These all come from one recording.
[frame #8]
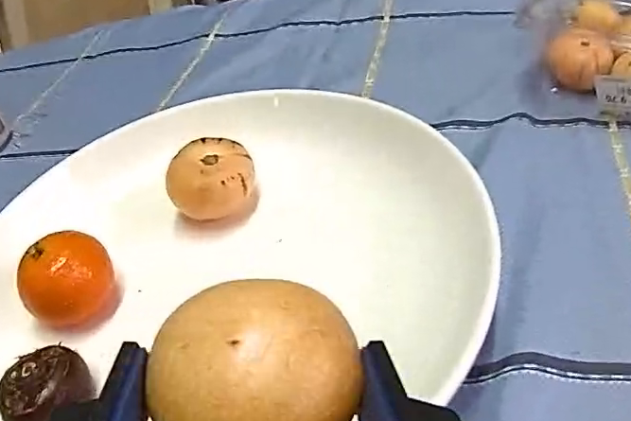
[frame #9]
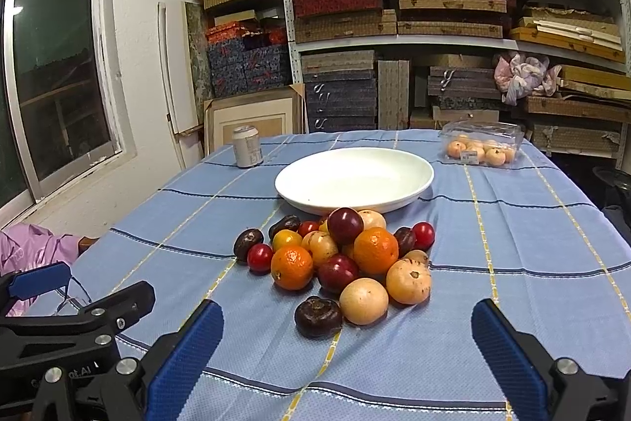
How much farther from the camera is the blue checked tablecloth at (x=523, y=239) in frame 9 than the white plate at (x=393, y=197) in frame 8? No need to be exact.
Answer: 8 centimeters
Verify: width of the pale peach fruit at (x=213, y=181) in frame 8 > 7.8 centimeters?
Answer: No
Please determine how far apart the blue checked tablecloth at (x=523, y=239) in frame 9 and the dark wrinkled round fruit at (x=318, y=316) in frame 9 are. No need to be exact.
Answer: 28 centimeters
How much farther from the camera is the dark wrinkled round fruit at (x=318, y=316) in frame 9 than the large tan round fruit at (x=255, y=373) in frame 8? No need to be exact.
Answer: 15 centimeters
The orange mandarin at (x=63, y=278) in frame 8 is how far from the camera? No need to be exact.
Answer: 25 centimeters
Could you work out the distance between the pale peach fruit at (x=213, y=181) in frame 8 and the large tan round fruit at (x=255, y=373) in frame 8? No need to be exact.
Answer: 19 centimeters
